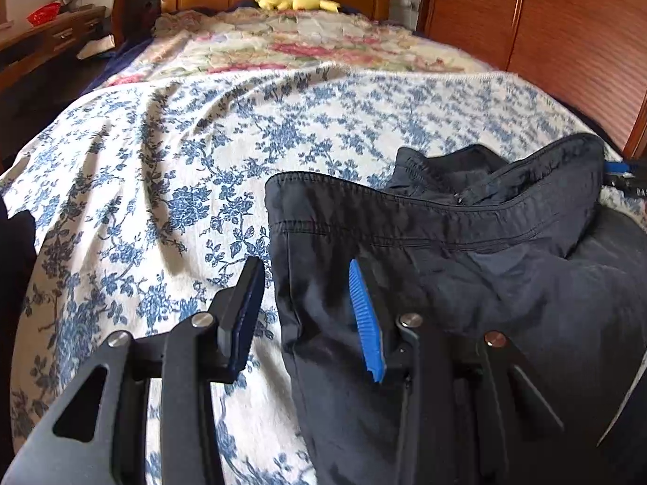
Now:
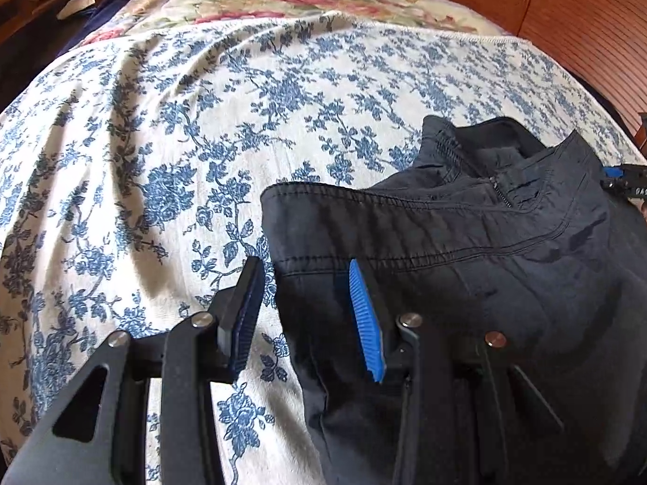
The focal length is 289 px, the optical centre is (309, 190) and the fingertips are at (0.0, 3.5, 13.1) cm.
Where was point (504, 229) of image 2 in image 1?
[468, 229]
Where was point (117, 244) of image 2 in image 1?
[147, 239]
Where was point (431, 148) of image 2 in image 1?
[401, 172]
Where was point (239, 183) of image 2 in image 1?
[244, 200]
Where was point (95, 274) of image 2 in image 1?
[126, 262]
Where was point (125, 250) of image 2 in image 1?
[154, 243]
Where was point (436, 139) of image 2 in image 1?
[406, 165]
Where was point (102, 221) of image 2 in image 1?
[134, 225]
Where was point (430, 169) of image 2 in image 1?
[399, 189]
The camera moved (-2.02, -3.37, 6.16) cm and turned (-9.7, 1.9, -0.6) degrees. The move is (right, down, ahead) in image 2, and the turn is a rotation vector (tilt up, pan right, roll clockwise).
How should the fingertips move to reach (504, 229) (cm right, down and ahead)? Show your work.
Same point in image 1: (468, 229)
Lens distortion: too large to triangulate
Estimated depth: about 18.8 cm
Right of the camera: about 15.3 cm
Down from the camera: about 3.0 cm
Offset = (right, down, depth) - fingertips = (15.3, 3.0, 18.8) - (0.0, 3.5, 13.1) = (15.3, -0.5, 5.7) cm
Between the fingers? no
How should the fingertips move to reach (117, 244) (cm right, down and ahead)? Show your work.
Same point in image 1: (147, 239)
Lens distortion: large, but it has little effect on this depth
Without the rotation = (147, 239) rotated by (9.7, -1.9, 0.6) degrees = (136, 188)
Parallax in y = 188 - 244 = -56 px
Pixels from centre = 188 - 190 = -2 px
Depth = (focal length * move down - pixels from centre * move ahead) / parallax = (289 * (-3.37) - (-2) * 6.16) / (-56) = (-973.93 - (-12.32)) / (-56) = -961.61 / (-56) = 17.2 cm
Right of the camera: about -13.8 cm
Down from the camera: about 3.9 cm
Offset = (right, down, depth) - fingertips = (-13.8, 3.9, 17.2) - (0.0, 3.5, 13.1) = (-13.8, 0.4, 4.1) cm
Between the fingers? no
